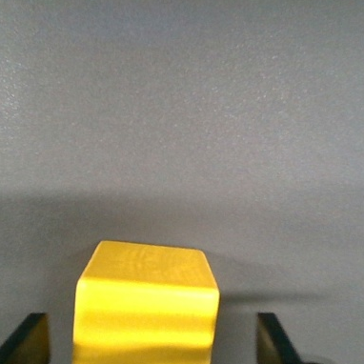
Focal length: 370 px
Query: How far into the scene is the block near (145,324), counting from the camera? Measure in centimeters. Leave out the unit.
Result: 12.4
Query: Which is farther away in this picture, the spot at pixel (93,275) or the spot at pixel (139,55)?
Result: spot at pixel (139,55)
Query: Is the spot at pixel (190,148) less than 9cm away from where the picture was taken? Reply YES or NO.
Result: NO
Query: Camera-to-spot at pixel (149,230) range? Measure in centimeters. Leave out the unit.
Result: 17.1
